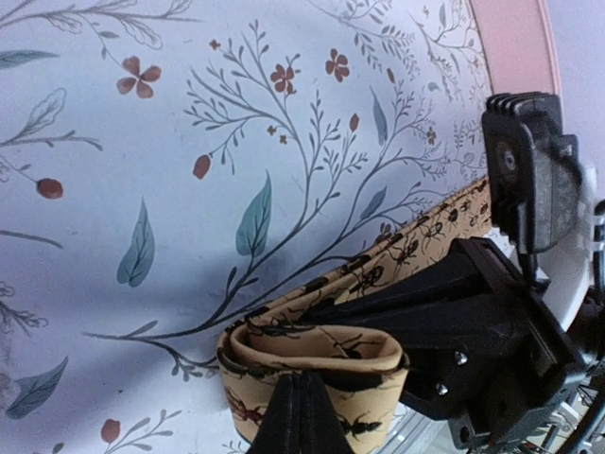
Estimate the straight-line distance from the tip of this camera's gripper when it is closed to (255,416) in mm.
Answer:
21

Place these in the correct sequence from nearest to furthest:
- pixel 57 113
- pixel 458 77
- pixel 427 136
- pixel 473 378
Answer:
pixel 57 113
pixel 473 378
pixel 427 136
pixel 458 77

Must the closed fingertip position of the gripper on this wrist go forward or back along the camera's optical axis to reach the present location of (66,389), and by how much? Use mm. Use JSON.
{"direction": "back", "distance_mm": 19}

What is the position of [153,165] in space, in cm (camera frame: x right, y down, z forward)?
(-4.5, -1.8, 9.1)

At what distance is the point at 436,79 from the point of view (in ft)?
0.700

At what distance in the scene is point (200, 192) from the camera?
104 millimetres

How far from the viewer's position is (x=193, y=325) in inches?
4.18

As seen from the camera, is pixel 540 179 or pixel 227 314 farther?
pixel 227 314

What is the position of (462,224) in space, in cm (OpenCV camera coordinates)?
(13.6, 0.2, 24.7)

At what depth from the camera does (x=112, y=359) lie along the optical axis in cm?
8.6

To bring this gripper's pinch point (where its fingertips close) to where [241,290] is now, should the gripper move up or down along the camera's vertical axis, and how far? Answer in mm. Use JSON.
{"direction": "up", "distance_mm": 26}

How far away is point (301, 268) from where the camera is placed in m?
0.139

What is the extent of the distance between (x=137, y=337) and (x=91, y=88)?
0.258 feet

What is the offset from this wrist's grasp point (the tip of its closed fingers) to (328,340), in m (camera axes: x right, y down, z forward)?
(0.010, -0.011, 0.012)

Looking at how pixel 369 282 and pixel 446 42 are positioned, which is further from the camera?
pixel 446 42

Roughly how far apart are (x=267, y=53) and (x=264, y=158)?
0.042 m

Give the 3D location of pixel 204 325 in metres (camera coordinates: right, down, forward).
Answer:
(-0.034, 0.037, 0.109)

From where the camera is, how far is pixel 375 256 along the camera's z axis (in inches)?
6.51

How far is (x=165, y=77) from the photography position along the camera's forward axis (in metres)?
0.090

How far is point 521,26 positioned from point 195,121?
0.360m

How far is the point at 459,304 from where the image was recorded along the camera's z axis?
0.115 metres

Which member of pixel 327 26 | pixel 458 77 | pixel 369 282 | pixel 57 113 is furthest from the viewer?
pixel 458 77

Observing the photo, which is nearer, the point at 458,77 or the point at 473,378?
the point at 473,378

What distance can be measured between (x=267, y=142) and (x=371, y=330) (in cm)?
7.8

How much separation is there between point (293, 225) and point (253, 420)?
0.254 ft

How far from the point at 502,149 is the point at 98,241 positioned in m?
0.134

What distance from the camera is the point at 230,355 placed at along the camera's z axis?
10.2 cm
